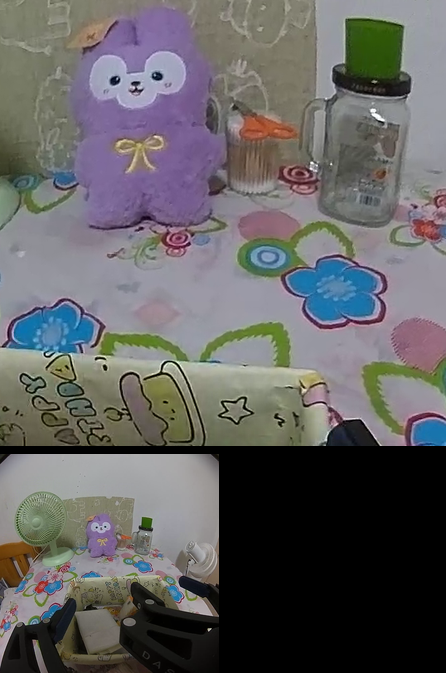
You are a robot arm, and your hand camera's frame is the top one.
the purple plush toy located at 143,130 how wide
12.8 cm
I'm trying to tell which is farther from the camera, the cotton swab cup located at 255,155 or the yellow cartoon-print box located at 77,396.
The cotton swab cup
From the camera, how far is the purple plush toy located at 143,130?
44.9 cm
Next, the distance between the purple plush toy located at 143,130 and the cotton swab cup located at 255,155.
12.2 cm
